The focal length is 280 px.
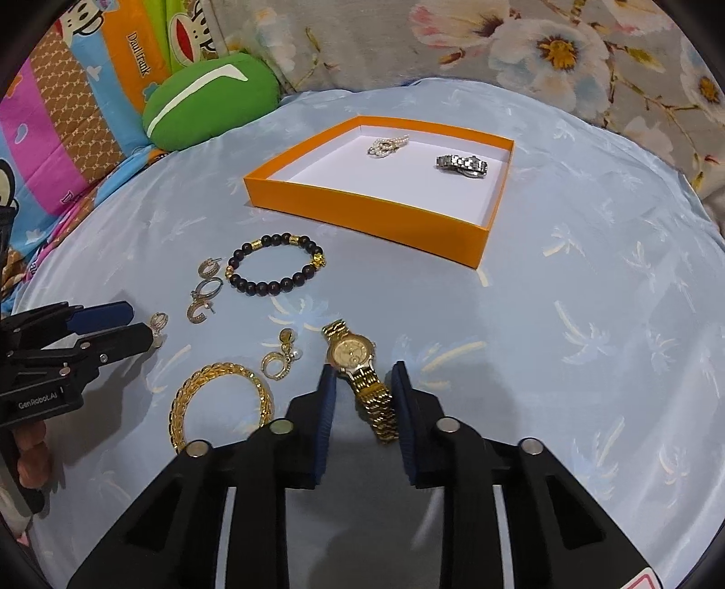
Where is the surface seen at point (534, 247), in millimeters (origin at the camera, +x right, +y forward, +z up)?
(128, 179, 43)

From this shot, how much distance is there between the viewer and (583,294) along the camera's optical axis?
0.486ft

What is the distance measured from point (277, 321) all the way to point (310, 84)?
0.634 meters

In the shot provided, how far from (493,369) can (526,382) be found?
0.064ft

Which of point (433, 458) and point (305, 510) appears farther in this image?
point (305, 510)

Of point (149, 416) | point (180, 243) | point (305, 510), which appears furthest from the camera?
point (180, 243)

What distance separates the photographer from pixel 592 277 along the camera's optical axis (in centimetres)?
15.5

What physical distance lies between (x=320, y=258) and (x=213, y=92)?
24.19 inches

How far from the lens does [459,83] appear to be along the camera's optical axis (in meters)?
0.360

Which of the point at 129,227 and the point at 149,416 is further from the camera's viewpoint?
the point at 129,227

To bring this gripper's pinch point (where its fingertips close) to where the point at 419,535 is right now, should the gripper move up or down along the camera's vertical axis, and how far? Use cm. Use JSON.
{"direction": "down", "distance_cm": 5.6}

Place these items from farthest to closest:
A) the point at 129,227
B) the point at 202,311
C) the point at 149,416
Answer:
the point at 129,227, the point at 202,311, the point at 149,416

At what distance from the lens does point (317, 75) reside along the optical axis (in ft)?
1.554

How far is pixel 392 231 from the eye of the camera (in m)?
0.182

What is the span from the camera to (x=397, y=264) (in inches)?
6.91

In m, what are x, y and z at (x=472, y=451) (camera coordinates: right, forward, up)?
(0.030, 0.065, -0.040)

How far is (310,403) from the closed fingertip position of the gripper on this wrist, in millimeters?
41

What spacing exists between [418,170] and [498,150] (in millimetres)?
110

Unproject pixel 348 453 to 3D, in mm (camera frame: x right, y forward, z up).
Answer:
(-7, 108, -64)

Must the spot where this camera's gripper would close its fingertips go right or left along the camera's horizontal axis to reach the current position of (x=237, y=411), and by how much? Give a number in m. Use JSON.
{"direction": "left", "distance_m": 0.064}

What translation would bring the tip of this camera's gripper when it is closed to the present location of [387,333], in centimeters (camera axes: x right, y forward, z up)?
(1.1, 1.6, 2.2)

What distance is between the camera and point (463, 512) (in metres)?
0.046

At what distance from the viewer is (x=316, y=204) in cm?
19.9

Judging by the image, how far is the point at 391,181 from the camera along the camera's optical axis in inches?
9.76

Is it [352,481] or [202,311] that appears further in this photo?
[202,311]

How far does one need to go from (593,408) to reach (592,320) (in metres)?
0.061

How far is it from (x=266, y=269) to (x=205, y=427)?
110 mm
